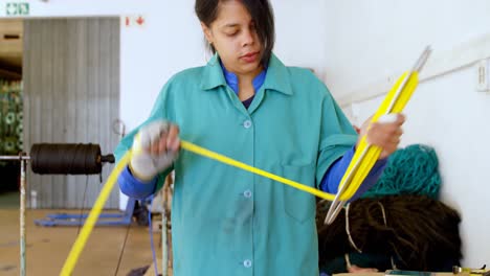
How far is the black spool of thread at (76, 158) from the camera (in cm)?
182.8
